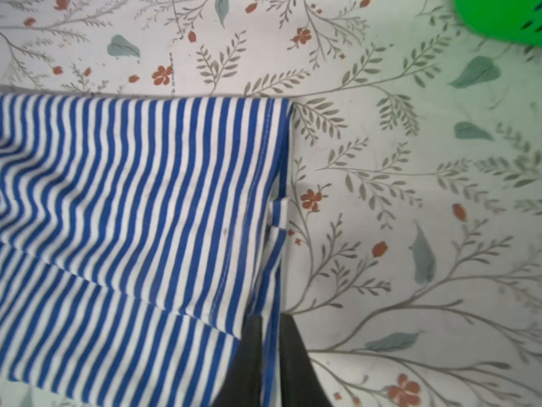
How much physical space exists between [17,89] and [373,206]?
0.943 feet

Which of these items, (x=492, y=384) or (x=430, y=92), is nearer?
(x=492, y=384)

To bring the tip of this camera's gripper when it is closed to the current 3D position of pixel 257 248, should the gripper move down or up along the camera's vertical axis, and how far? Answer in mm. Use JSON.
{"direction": "up", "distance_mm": 24}

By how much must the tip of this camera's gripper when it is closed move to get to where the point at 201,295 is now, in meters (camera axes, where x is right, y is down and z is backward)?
(-0.040, 0.002, -0.039)

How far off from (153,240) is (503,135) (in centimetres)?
22.3

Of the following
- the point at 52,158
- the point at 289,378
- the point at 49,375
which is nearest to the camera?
the point at 289,378

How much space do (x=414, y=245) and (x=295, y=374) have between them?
0.10 m

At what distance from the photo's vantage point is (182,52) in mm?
172

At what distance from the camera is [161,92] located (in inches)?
6.61

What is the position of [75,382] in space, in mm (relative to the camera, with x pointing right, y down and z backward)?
(-116, 99, -137)

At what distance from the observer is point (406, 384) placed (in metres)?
0.12

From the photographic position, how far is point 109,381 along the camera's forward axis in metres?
0.14

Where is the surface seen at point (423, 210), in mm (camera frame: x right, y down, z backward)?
(90, 4, -134)

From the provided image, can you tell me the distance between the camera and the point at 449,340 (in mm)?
122

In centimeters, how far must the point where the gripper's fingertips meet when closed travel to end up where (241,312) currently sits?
3.8

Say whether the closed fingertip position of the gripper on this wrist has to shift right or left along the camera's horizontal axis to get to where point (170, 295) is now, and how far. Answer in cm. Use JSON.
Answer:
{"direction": "left", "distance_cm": 5.9}

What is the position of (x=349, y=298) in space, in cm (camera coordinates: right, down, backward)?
(4.5, 5.1, -13.1)

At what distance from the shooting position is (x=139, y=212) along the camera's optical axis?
0.15 metres

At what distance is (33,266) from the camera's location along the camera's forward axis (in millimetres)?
153

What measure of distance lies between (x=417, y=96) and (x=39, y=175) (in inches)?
10.14

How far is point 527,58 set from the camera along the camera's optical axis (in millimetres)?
142

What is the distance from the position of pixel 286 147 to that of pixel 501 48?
0.498 feet

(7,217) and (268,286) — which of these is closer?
(268,286)

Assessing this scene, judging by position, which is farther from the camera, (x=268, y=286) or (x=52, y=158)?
(x=52, y=158)

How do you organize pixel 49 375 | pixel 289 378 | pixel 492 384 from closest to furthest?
pixel 289 378, pixel 492 384, pixel 49 375

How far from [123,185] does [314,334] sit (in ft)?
0.48

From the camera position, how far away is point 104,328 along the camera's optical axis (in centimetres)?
14.1
